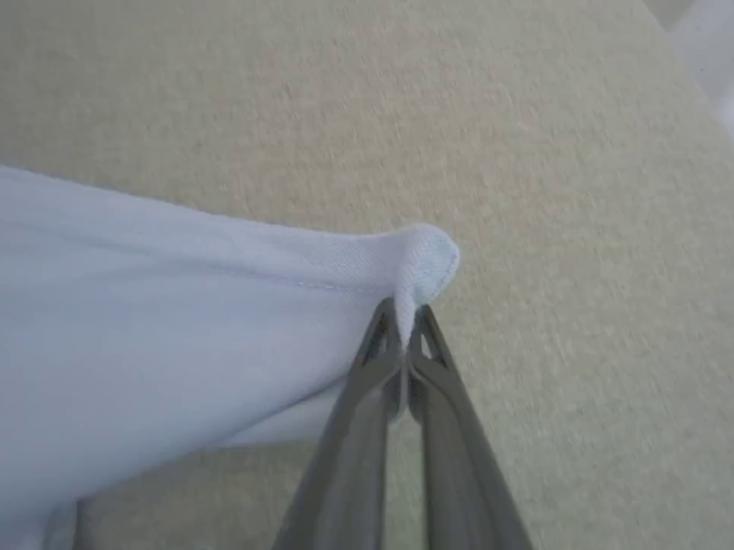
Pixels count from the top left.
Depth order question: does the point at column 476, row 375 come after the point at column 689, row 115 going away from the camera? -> Nope.
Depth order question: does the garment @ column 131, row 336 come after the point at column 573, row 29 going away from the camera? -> Nope.
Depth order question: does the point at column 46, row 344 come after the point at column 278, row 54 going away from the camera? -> Nope.
